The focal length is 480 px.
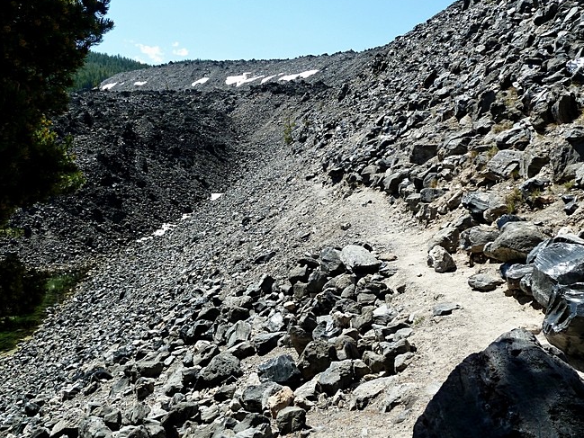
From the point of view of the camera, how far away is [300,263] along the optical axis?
14.9 m

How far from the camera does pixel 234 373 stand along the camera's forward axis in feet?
36.2

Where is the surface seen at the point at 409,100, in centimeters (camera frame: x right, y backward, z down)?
(649, -2586, -654)

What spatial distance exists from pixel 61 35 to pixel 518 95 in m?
14.8

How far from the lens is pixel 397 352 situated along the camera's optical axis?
8.83m

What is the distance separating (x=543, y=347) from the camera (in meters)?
4.83

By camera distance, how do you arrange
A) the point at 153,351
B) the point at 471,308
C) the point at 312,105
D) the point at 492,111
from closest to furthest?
the point at 471,308, the point at 153,351, the point at 492,111, the point at 312,105

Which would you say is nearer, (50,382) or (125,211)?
(50,382)

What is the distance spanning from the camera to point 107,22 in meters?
10.7

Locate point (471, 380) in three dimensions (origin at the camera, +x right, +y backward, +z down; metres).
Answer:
(1.64, -4.28, 1.47)

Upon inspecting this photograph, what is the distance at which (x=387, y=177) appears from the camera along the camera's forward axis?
19.2m

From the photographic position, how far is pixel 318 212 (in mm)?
20841

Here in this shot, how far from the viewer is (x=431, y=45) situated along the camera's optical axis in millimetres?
33650

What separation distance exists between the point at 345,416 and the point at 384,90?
28.2m

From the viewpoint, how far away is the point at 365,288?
12013 millimetres

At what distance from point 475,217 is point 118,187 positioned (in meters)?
30.6

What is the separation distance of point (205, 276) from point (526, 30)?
18.3 m

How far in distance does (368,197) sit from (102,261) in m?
18.6

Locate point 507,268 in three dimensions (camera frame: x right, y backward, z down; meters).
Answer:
(4.59, -9.97, 1.06)

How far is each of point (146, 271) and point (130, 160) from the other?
58.5 feet

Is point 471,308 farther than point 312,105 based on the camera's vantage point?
No

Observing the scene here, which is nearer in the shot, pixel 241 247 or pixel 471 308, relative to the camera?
pixel 471 308

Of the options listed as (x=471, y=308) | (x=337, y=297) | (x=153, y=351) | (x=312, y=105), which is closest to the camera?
(x=471, y=308)
